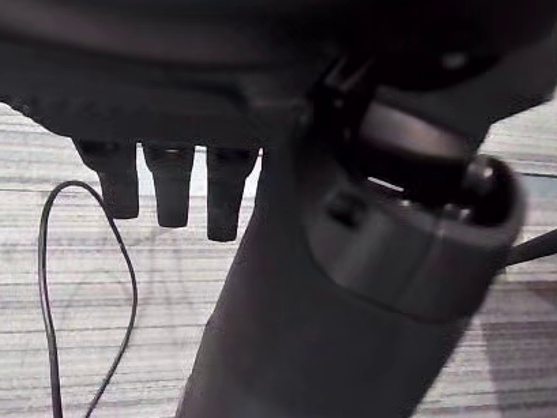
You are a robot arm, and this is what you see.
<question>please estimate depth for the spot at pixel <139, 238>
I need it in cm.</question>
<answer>About 58.0 cm from the camera.</answer>
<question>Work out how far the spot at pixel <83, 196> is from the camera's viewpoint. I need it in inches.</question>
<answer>22.9 in from the camera.</answer>
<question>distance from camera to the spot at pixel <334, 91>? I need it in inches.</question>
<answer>Close to 2.4 in.</answer>
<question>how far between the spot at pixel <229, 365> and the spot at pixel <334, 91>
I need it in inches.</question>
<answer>Around 2.3 in.</answer>
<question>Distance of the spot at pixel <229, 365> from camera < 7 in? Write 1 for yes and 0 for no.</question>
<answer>1</answer>
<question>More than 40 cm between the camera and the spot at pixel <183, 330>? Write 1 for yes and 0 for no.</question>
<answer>1</answer>
